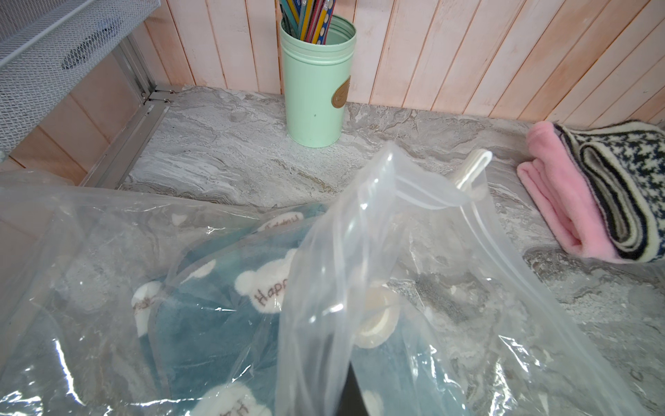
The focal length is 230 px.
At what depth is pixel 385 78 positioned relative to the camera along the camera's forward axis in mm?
468

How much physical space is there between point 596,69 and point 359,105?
455 millimetres

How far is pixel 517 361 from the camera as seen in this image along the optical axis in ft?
0.850

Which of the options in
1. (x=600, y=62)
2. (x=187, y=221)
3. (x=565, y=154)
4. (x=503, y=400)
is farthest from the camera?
(x=600, y=62)

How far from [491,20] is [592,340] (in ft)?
1.522

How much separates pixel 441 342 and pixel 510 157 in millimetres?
367

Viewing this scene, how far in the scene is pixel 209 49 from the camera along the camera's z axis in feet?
1.437

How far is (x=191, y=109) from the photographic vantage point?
437 millimetres

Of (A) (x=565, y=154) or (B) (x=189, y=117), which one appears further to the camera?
(B) (x=189, y=117)

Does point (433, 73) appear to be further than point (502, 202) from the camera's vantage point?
Yes

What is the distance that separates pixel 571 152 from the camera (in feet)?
1.128

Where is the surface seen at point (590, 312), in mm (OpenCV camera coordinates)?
(340, 120, 300)

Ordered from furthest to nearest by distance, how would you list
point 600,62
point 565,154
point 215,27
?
point 600,62, point 215,27, point 565,154

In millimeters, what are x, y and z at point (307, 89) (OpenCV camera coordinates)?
(-27, -162, 328)

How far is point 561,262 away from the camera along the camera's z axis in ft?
1.089

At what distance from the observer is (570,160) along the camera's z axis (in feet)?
1.123

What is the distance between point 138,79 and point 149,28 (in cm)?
8.8

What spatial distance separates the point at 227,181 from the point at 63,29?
0.737 feet

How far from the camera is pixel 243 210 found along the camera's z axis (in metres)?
0.328

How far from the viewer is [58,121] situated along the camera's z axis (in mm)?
318

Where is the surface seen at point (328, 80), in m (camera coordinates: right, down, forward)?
(0.002, -0.168, 0.317)

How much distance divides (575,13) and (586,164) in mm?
252

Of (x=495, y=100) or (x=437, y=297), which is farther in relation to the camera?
(x=495, y=100)
